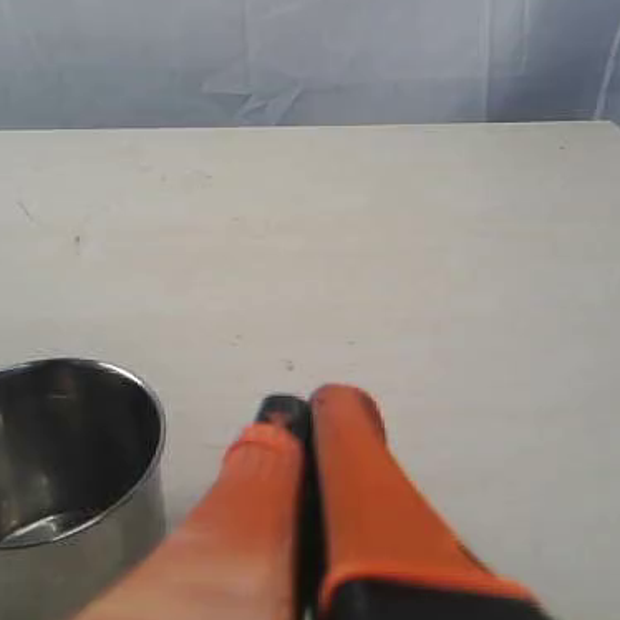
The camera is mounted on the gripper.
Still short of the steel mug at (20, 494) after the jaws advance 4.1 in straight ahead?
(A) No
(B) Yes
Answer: (B)
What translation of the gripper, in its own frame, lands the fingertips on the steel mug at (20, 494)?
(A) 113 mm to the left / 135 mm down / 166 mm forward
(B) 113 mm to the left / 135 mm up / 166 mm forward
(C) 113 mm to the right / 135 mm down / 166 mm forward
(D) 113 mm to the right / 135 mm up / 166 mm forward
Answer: (A)
